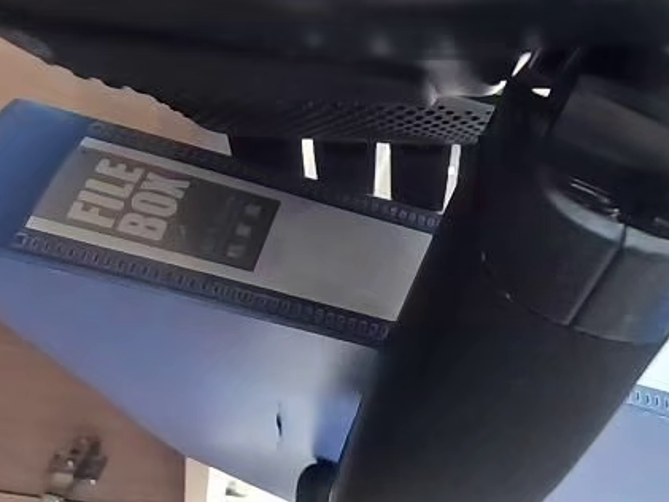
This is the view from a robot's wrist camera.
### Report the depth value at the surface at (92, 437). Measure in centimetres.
It's about 51.5 cm away.

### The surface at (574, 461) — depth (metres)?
Somewhere near 0.057 m.

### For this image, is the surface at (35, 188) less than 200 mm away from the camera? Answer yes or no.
yes

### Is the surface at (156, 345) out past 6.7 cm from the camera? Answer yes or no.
yes

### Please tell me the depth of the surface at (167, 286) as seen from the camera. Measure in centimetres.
Around 9.3 cm.

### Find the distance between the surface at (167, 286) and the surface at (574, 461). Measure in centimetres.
My estimate is 7.4 cm.

